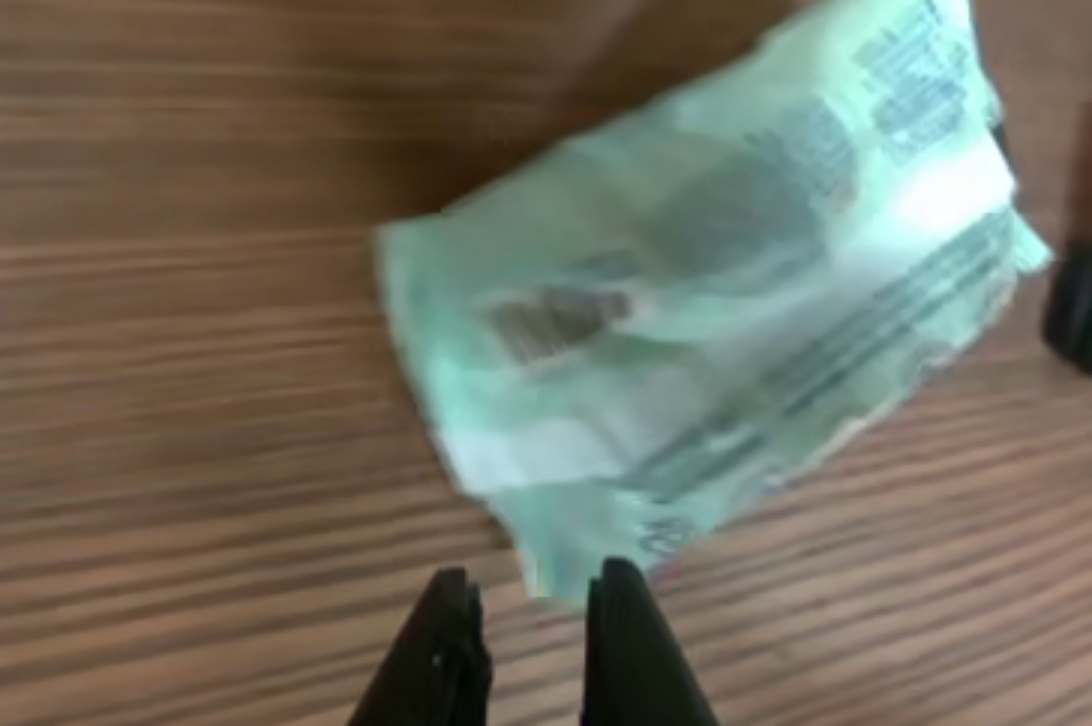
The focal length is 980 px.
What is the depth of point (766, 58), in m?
0.162
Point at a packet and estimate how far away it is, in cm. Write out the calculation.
Pixel: (733, 274)
Endpoints: (436, 443), (1000, 125)
Apparent size = sqrt((1000 - 436)^2 + (443 - 125)^2) = 647 px
Physical size: about 11.3 cm
Depth = focal length * physical size / apparent size = 980 * 11.3 / 647 = 17.1 cm
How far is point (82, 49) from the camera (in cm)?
13.3
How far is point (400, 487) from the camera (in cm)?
17.1
